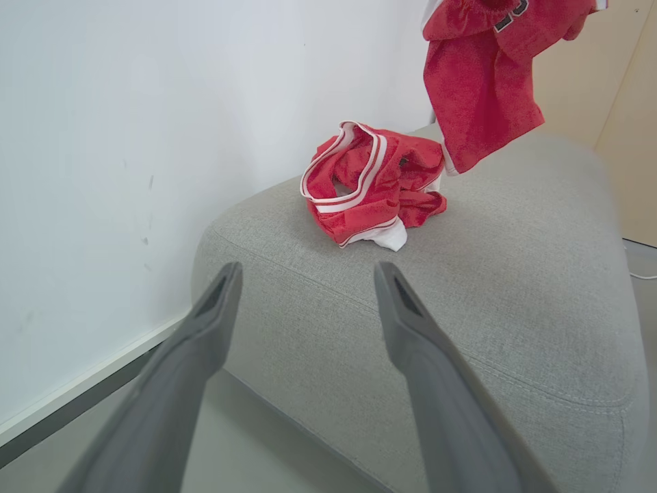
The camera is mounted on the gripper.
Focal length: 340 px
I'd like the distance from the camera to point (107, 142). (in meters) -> 0.427
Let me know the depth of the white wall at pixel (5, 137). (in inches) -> 13.1
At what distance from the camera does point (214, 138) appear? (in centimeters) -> 57.4
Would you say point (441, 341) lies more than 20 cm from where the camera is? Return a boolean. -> false
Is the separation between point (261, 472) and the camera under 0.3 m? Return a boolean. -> false
